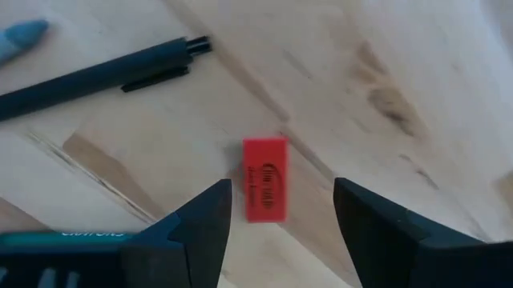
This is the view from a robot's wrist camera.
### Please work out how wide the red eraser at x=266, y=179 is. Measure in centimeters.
2.0 centimetres

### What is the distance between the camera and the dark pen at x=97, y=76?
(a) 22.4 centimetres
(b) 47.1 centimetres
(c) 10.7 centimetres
(c) 10.7 centimetres

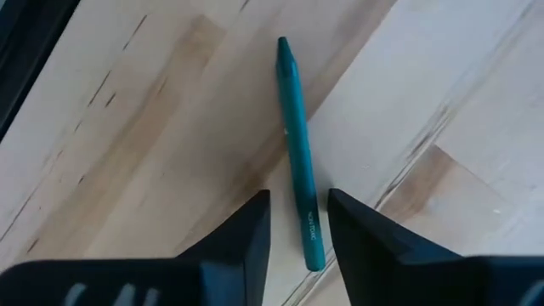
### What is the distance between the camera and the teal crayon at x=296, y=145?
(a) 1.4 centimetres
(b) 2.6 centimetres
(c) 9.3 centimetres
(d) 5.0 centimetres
(c) 9.3 centimetres

